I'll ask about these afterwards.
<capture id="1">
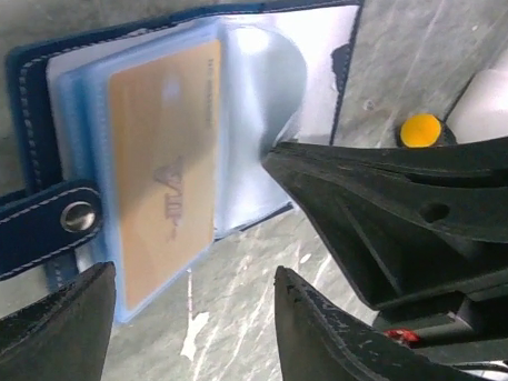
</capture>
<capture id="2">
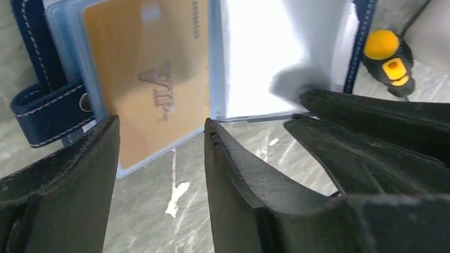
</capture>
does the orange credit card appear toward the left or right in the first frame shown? Left
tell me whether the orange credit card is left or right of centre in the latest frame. Left
